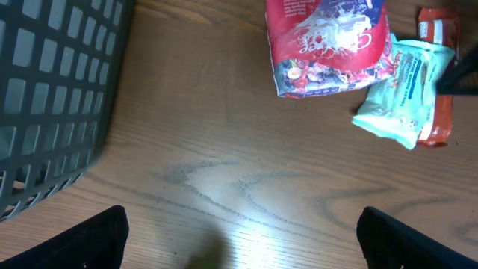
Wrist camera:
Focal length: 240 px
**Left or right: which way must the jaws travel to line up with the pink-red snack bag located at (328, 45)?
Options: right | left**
right

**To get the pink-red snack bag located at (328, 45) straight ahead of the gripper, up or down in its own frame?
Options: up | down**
up

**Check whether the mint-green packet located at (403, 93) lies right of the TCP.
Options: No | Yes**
Yes

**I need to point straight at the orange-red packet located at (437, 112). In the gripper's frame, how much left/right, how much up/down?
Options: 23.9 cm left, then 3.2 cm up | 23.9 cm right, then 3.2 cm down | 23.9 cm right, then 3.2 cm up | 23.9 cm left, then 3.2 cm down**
23.9 cm right, then 3.2 cm down

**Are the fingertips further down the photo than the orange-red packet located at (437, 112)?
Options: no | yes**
yes

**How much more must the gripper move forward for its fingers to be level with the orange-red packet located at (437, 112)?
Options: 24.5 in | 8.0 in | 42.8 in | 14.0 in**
8.0 in

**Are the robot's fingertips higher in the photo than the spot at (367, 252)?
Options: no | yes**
yes

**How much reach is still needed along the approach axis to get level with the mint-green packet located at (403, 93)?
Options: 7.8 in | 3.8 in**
7.8 in

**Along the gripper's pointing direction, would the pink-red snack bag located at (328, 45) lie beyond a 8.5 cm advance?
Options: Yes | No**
Yes

